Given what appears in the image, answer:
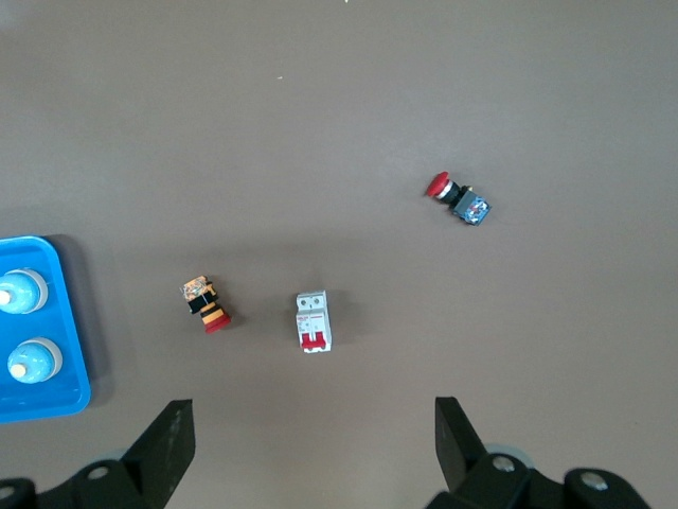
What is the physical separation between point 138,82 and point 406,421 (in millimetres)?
607

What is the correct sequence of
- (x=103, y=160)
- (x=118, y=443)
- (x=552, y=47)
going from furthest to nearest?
(x=118, y=443) > (x=103, y=160) > (x=552, y=47)

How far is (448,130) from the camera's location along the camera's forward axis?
0.539 m

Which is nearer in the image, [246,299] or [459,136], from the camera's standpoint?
[459,136]

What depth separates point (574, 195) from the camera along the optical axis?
21.49 inches

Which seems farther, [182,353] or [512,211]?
[182,353]

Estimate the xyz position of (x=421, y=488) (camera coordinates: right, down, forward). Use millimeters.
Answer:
(122, 356, 625)

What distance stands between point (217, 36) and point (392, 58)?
230mm

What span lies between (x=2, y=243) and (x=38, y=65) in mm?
244

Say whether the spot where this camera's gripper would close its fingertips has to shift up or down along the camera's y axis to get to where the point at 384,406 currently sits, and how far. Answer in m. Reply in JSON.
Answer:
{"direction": "down", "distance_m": 0.163}

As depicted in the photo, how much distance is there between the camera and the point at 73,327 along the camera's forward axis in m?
0.568

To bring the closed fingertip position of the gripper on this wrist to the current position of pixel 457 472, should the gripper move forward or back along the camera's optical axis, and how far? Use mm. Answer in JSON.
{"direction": "back", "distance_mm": 44}

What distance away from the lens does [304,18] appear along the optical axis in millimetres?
523

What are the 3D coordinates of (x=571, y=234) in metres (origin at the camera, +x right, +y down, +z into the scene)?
(0.313, -0.029, 0.554)

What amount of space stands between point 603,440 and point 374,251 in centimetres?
44.2

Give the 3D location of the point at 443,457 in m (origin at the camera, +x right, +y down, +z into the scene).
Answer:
(0.034, 0.068, 0.137)

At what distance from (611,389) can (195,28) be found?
763 mm

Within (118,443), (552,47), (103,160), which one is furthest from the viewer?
(118,443)

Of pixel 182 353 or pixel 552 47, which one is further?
pixel 182 353

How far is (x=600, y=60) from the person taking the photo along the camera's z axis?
517 millimetres

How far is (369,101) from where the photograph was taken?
537mm

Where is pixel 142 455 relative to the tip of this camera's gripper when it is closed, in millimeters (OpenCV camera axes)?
(-45, -4, -50)

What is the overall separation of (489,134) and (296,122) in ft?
0.841

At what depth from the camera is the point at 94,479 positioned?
0.329 feet

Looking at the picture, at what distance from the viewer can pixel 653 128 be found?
1.733 feet

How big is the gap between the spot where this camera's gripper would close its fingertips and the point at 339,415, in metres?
0.479

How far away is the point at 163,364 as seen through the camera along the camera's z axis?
0.606 meters
